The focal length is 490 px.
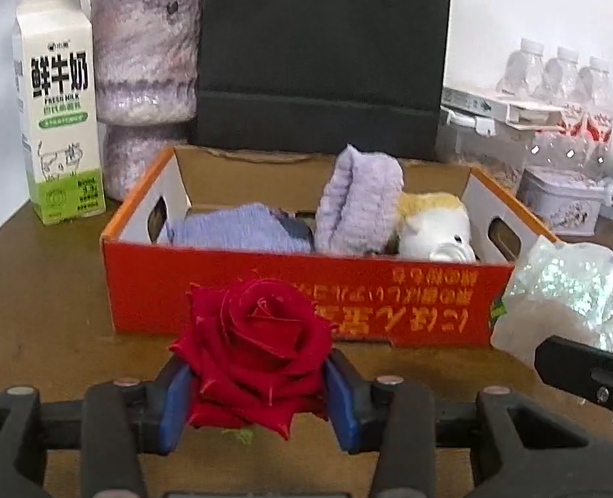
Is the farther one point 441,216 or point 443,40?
point 443,40

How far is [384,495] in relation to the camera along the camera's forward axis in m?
0.063

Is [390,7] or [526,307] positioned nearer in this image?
[526,307]

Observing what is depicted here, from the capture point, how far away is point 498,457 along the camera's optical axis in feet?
0.243

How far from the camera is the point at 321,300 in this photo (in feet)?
1.003

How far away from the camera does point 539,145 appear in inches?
23.30

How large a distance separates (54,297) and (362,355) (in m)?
0.236

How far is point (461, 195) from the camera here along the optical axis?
20.59 inches

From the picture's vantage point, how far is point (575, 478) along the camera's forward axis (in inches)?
2.42

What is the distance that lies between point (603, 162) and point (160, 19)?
619mm

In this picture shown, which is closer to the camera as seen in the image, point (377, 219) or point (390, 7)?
point (377, 219)

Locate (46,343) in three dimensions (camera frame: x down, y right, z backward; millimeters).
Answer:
(66, -175, -294)

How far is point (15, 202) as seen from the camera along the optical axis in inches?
24.25

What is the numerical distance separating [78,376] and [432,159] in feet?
1.339

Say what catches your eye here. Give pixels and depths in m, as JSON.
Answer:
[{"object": "white plush toy", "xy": [436, 230], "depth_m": 0.377}, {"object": "milk carton", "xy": [60, 114], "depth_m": 0.420}, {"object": "black paper bag", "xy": [322, 34], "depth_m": 0.463}, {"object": "wrapper", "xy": [566, 302], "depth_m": 0.156}, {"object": "red cardboard box", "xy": [148, 290], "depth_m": 0.296}]

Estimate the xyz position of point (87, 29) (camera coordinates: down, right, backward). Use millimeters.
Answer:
(-215, -208, -405)

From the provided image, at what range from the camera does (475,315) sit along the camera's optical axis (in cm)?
32.0

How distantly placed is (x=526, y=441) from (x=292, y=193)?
0.439 metres
